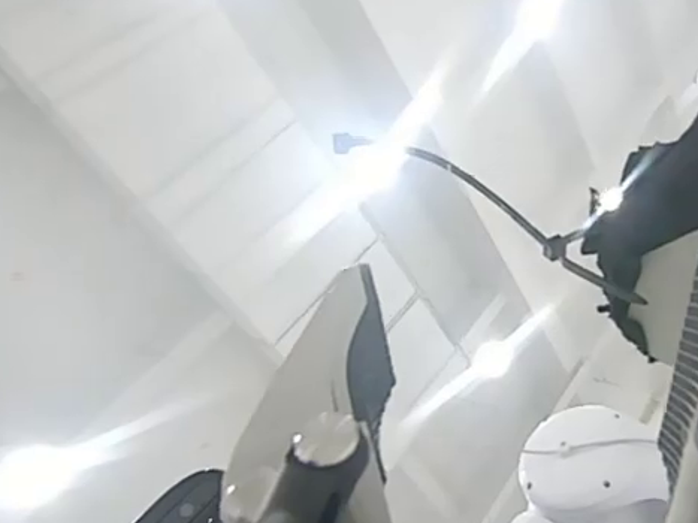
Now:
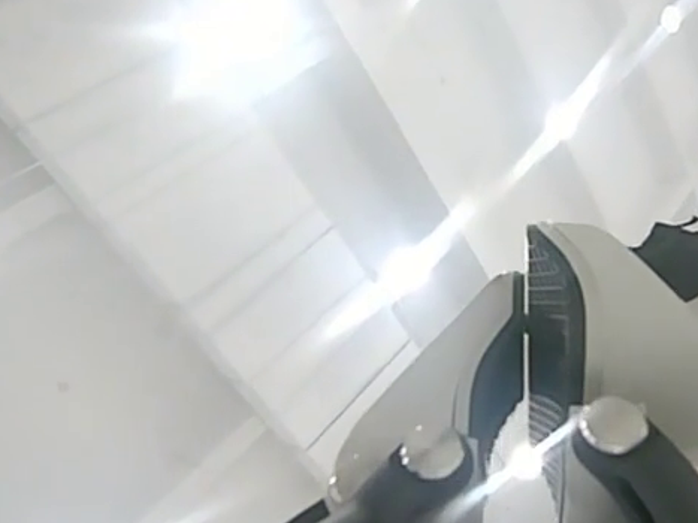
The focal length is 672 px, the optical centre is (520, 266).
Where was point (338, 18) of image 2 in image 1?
out of view
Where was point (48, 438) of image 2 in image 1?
[4, 328]
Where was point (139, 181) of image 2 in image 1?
[84, 61]
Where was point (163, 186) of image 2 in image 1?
[111, 67]
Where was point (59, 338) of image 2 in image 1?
[7, 227]
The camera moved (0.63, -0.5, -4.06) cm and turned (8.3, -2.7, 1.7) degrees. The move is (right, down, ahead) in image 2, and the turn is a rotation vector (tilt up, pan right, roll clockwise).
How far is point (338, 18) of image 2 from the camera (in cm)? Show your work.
In image 1: out of view, so can't triangulate
Depth ≈ 509.9 cm
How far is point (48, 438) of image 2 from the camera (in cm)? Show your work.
In image 1: (4, 328)
Lens distortion: small
With the camera's turn undone = (4, 328) rotated by (-8.3, 2.7, -1.7) degrees = (44, 439)
Disparity in x = 44 - 48 = -4 px, too small to triangulate
Depth ≈ 400.8 cm
